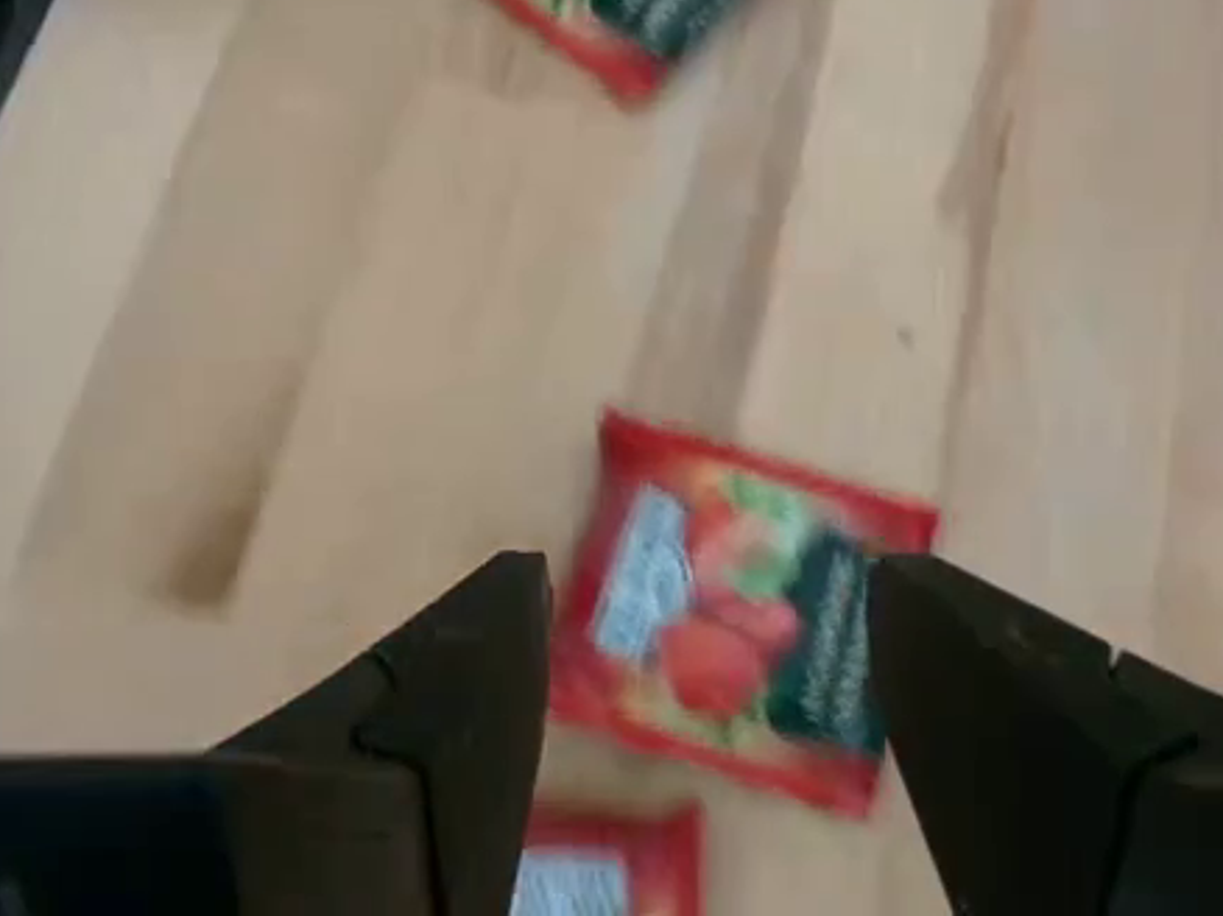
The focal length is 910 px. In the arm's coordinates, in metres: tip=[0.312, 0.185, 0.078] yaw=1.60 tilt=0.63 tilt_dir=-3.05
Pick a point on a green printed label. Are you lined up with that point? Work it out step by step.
Green printed label: at (827, 654)
Where the gripper would land, going straight down: (690, 610)
Offset right in the picture: about 0.028 m
Offset up in the picture: about -0.009 m
Picture right, in the arm's axes = (cos(yaw), sin(yaw)) = (cos(1.60), sin(1.60)) = (-0.029, 1.000)
Picture up, in the arm's axes = (-sin(yaw), cos(yaw)) = (-1.000, -0.029)
Move = offset right * picture right + offset up * picture up = 0.028 * (-0.029, 1.000) + (-0.009) * (-1.000, -0.029) = (0.008, 0.028) m
Target = tip + move = (0.312, 0.185) + (0.008, 0.028) = (0.320, 0.213) m
Length of the move = sqrt(0.008^2 + 0.028^2) = 0.029 m
Lined up (within 0.02 m)? 0.029 >= 0.02, so no
